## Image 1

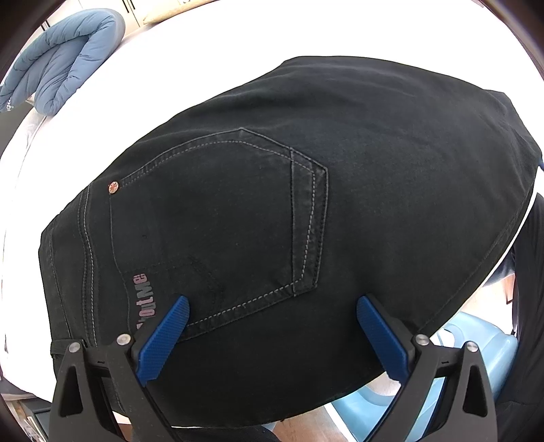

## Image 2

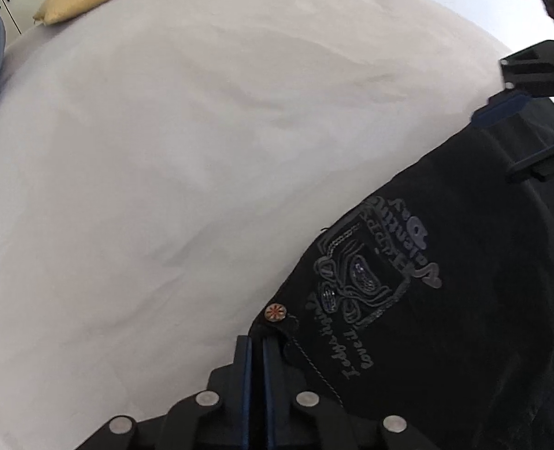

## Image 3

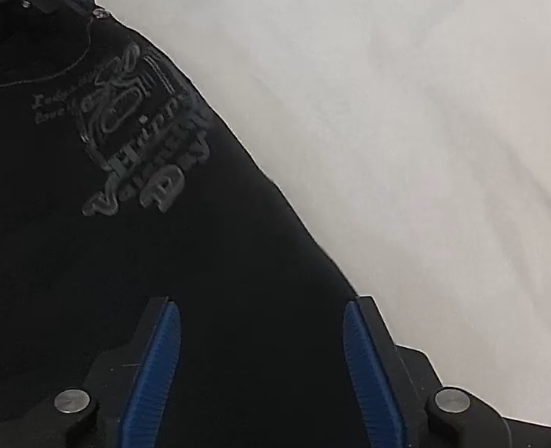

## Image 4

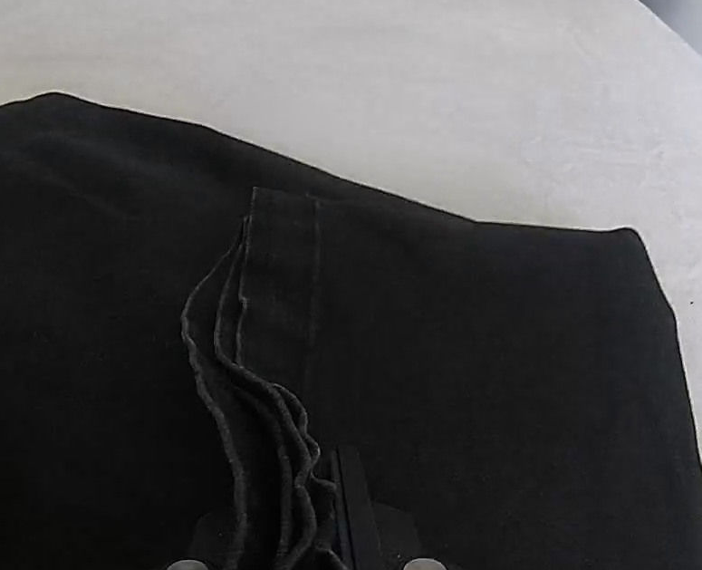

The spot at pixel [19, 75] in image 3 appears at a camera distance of 22.8 centimeters.
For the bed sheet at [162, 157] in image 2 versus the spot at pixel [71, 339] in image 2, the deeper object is the bed sheet at [162, 157] in image 2.
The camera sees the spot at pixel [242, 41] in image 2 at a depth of 25.3 centimeters.
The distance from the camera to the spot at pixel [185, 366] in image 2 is 13.1 centimeters.
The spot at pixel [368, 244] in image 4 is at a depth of 17.5 centimeters.
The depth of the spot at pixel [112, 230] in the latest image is 16.9 centimeters.
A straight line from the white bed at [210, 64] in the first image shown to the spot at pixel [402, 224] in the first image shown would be 30.3 centimeters long.
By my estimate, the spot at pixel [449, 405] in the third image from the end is 11.0 centimeters from the camera.
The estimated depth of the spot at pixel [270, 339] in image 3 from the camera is 17.9 centimeters.
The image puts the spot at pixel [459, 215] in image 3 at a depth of 21.0 centimeters.
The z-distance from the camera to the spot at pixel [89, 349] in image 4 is 14.1 centimeters.
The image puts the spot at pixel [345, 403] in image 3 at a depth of 16.9 centimeters.
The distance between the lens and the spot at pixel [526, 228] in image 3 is 20.2 centimeters.
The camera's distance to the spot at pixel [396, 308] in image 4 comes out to 16.1 centimeters.
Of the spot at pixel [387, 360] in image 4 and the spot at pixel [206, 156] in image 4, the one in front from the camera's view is the spot at pixel [387, 360] in image 4.
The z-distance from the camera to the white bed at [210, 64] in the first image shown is 21.4 centimeters.
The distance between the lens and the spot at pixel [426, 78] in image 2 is 25.5 centimeters.
